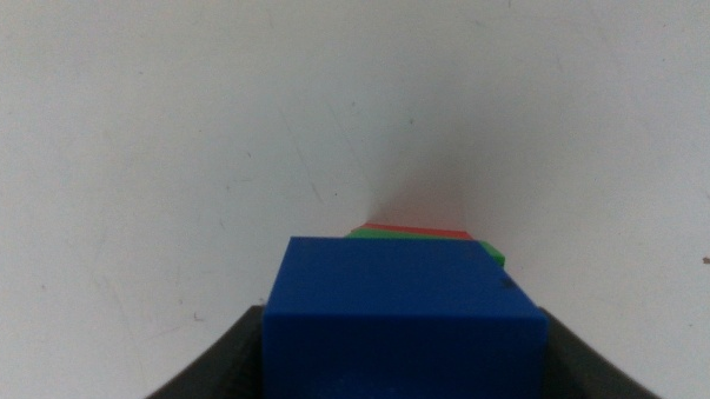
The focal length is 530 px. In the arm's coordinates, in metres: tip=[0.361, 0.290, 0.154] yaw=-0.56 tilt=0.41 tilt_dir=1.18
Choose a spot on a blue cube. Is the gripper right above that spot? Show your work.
Blue cube: pixel (404, 330)
Going straight down, the gripper lands at: (386, 358)
Offset right in the picture ~ 0.003 m
Offset up in the picture ~ 0.008 m
Picture right, in the arm's axes = (cos(yaw), sin(yaw)) = (cos(-0.56), sin(-0.56)) = (0.847, -0.531)
Picture up, in the arm's axes = (-sin(yaw), cos(yaw)) = (0.531, 0.847)
Move = offset right * picture right + offset up * picture up = 0.003 * (0.847, -0.531) + 0.008 * (0.531, 0.847) = (0.007, 0.005) m
Target = tip + move = (0.361, 0.290) + (0.007, 0.005) = (0.368, 0.295) m
Distance to move = sqrt(0.007**2 + 0.005**2) = 0.009 m
Lined up (within 0.02 m)? 0.009 < 0.02, so yes
